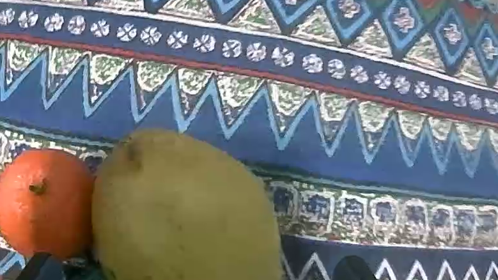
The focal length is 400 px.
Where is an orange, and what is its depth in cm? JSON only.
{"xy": [45, 191], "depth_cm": 13.4}
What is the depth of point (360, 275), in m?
0.10
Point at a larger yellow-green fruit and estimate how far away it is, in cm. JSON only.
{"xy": [187, 246], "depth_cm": 11.6}
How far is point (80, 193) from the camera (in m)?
0.14
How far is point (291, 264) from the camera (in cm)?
17.0
